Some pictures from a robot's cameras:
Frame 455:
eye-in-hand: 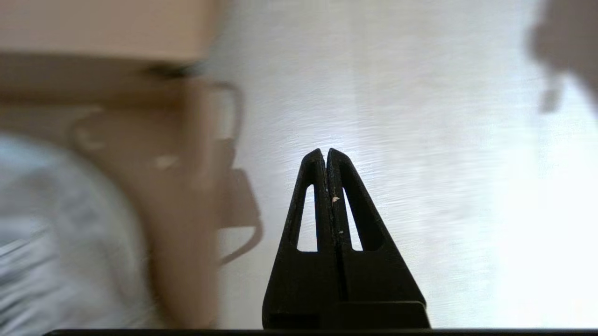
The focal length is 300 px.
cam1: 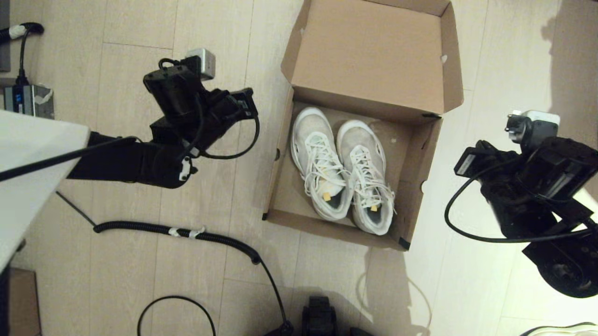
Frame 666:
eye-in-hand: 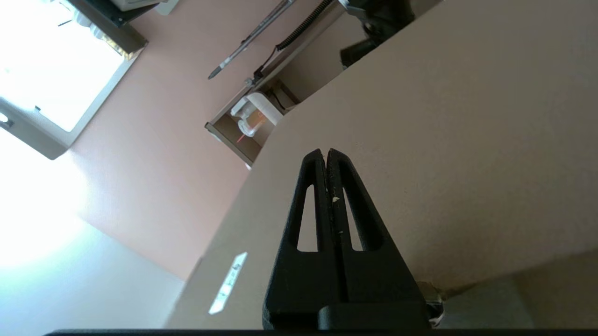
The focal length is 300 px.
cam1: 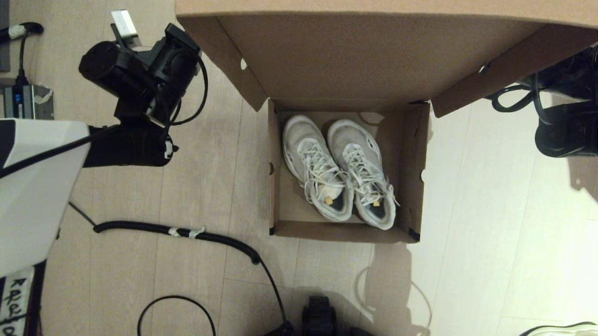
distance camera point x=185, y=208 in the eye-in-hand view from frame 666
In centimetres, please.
roughly 183.3 centimeters
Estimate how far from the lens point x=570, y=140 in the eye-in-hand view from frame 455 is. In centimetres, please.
roughly 30.0 centimeters
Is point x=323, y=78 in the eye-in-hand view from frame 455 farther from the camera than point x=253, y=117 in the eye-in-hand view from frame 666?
nope
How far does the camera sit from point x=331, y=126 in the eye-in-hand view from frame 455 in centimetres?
roughly 25.5 centimeters
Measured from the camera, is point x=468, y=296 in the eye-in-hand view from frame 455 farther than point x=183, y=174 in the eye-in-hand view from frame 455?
yep
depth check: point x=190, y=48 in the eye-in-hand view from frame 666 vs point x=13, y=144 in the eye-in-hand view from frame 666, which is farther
point x=13, y=144 in the eye-in-hand view from frame 666
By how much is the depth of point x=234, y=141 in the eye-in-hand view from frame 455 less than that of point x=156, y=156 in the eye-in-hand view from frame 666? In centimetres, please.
143.2 centimeters
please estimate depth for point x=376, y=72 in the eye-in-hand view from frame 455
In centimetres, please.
roughly 25.9 centimeters
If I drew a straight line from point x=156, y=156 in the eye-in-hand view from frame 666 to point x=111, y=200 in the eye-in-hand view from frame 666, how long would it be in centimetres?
roughly 46.8 centimeters
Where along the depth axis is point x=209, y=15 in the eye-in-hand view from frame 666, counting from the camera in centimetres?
roughly 129.6 centimeters
